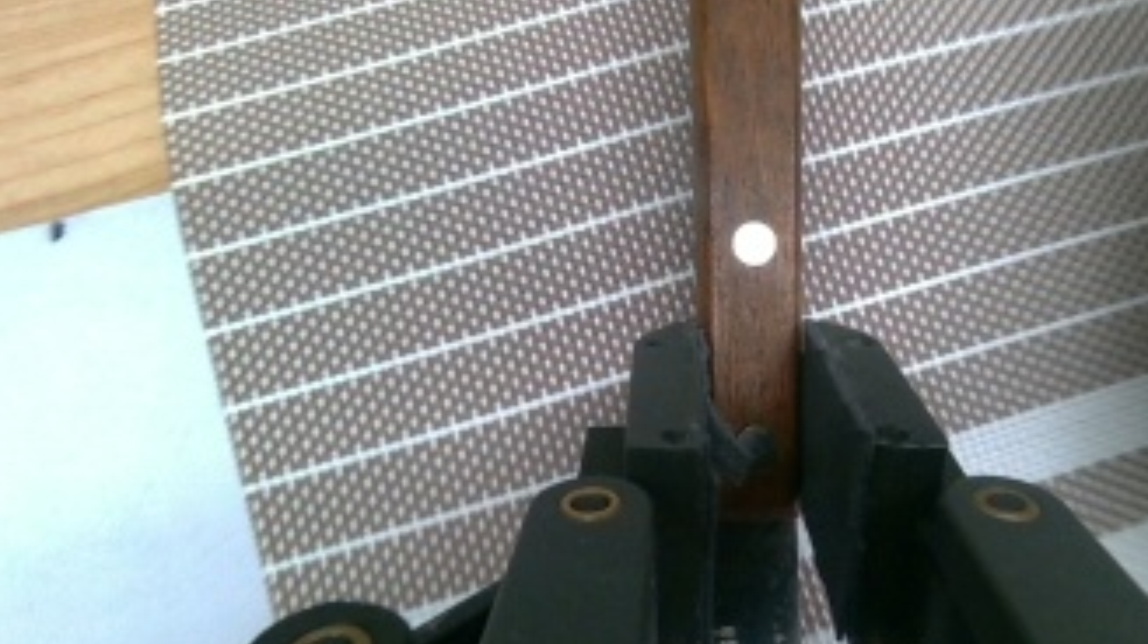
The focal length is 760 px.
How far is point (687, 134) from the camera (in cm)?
12.8
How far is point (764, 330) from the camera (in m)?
0.100
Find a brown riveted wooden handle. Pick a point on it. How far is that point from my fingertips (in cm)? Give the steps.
Where the fingertips would meet: pixel (743, 391), depth ≈ 11.2 cm
Brown riveted wooden handle: pixel (740, 285), depth ≈ 9.9 cm
Forward = object depth − fingertip depth = 9.9 − 11.2 = -1.3 cm
Right of the fingertips ≈ -0.1 cm
Down from the fingertips ≈ -1.4 cm
Distance = √(forward² + right² + down²) = √((-1.3)² + (-0.1)² + (-1.4)²) = 1.9 cm
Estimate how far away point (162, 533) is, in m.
0.116
